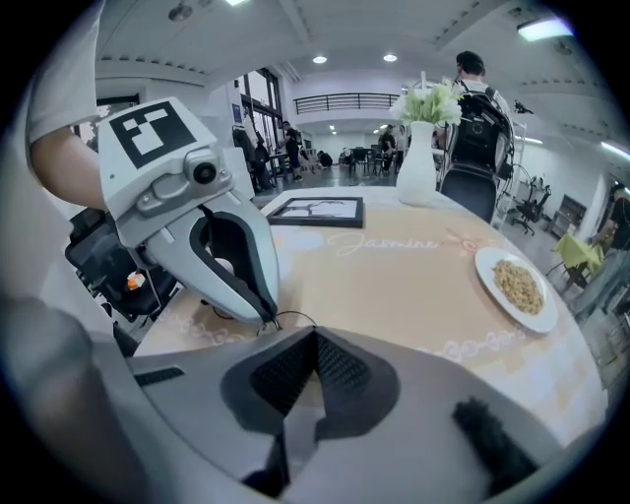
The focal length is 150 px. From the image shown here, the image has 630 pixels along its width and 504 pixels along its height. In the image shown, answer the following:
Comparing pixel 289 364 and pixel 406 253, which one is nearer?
pixel 289 364

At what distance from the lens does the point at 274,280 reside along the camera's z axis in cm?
11.4

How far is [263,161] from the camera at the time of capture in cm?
267.5

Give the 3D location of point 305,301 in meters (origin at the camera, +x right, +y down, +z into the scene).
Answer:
(-0.013, 0.049, 0.143)

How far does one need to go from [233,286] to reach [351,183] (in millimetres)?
3279

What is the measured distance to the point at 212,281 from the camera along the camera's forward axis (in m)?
0.086

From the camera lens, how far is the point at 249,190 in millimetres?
2503

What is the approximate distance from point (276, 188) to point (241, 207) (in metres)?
3.441

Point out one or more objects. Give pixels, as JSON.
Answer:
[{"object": "wire", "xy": [293, 312]}]

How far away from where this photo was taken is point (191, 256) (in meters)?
0.083

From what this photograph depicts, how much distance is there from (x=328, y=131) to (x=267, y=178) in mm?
2747

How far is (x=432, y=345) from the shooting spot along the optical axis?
91mm

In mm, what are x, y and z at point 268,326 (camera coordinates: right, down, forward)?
(-46, 67, 123)

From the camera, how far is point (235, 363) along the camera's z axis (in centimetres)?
4.9

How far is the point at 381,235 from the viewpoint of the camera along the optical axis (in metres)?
0.228

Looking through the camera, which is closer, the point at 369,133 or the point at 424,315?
the point at 424,315

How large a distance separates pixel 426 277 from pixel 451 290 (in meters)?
0.032

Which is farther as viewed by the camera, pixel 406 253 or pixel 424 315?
pixel 406 253
